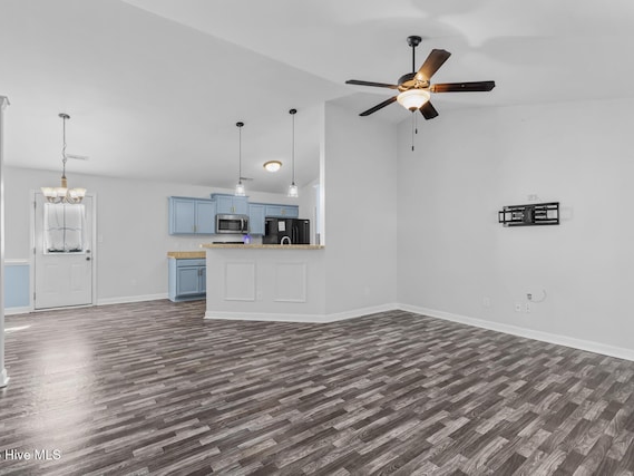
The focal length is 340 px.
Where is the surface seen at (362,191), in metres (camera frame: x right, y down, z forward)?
(0.73, -0.74, 5.33)

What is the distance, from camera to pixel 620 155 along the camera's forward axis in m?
3.49

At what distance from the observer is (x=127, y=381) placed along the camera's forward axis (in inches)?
111

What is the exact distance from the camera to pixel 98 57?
3.51m

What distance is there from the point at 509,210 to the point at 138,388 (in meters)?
4.49

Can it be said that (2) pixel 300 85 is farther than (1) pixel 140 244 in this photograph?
No

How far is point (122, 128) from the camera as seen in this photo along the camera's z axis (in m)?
4.90

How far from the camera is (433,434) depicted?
81.2 inches

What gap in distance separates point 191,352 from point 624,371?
4168mm

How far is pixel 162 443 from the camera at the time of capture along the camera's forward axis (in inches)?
77.0

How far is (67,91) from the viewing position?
395cm

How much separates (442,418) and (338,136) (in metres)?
3.95

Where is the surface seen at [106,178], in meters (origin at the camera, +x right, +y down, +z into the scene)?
(-4.03, -1.13, 6.40)

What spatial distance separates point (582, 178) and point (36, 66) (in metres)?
5.99

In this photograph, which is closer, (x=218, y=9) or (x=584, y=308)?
(x=218, y=9)

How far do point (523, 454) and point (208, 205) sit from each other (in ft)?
22.3

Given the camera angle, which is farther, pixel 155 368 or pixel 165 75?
pixel 165 75

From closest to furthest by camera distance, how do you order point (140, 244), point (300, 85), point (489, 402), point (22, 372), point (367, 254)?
1. point (489, 402)
2. point (22, 372)
3. point (300, 85)
4. point (367, 254)
5. point (140, 244)

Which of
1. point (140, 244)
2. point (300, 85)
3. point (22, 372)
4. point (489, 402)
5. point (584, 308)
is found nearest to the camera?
point (489, 402)

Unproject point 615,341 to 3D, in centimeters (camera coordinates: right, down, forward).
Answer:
(313, 109, 351)

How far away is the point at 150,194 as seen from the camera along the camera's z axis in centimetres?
686

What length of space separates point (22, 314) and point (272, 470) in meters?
5.89

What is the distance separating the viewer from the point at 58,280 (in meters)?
5.95
